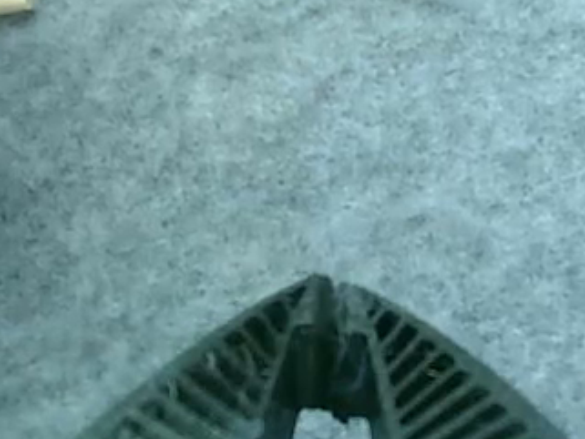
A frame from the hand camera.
Query: Depth reading at point <128, 26> in mm? A rough figure will do.
Result: roughly 200 millimeters
Query: What's the camera's distance to point <403, 150> in mm? A rough figure will do.
Result: roughly 179 millimeters
Query: From where this photo was taken, how far away is point <398, 184> in mm? A rough figure will do.
Result: roughly 176 millimeters
Query: Estimate the camera's range to point <215, 168>. (Unit: mm) A rough figure will do.
Result: roughly 184 millimeters
Query: Work out how far point <128, 26> is from point <403, 150>. (Unit: mm) A rough figure will do.
Result: roughly 74 millimeters
Query: please estimate depth for point <265, 79>
(Unit: mm) A rough figure will do.
Result: roughly 190 millimeters
Query: What's the range from the camera to point <527, 235> in mm? A rough figure will do.
Result: roughly 168 millimeters
